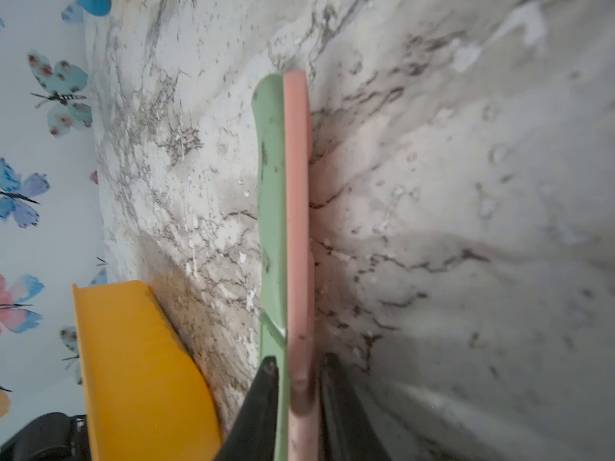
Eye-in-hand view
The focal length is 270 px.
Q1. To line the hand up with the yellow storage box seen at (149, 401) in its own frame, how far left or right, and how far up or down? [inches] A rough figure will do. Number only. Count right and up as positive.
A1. [-3, -3]

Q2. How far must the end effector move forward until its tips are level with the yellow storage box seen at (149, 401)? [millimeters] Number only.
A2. 36

